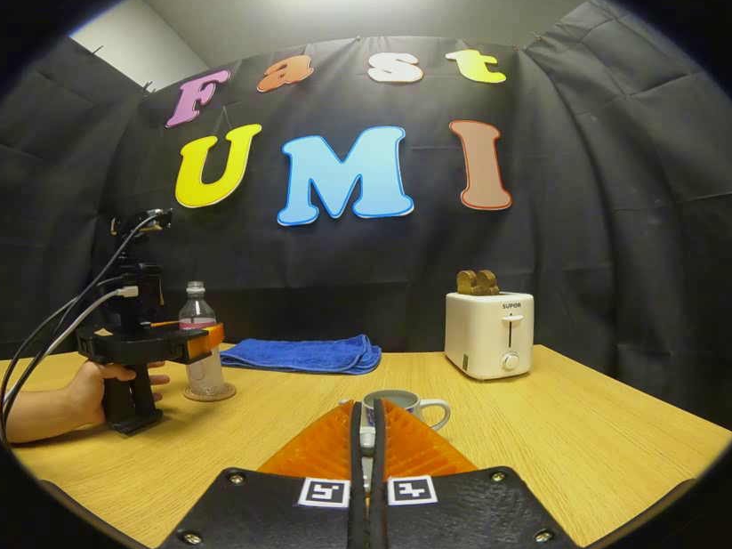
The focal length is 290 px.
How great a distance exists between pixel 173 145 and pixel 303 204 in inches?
23.64

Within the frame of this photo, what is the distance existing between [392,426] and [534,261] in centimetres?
70.7

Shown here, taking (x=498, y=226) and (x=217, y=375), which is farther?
(x=498, y=226)

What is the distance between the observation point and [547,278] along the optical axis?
2.095 ft

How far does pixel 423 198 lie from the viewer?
67.8 centimetres

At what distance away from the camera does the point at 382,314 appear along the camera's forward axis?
68.0cm

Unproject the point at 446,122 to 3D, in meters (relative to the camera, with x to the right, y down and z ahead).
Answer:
(0.236, -0.502, 0.691)

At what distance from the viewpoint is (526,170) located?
664mm

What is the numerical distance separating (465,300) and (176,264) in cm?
75.8

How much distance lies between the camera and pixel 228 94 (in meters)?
0.76

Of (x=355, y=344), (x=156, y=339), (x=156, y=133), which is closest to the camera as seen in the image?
(x=156, y=339)

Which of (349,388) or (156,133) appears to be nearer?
(349,388)

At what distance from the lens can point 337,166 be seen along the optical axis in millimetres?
699

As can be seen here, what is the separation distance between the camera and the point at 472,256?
671 mm

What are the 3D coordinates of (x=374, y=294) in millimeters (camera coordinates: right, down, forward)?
(19, 53, 680)

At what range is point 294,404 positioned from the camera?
1.198ft

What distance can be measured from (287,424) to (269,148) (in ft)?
2.58

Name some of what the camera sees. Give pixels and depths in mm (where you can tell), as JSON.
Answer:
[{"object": "folded blue towel", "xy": [301, 354], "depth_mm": 571}, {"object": "pale wooden table", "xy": [577, 432]}, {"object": "white toaster", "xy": [488, 335], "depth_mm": 428}, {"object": "teapot", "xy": [403, 406]}]
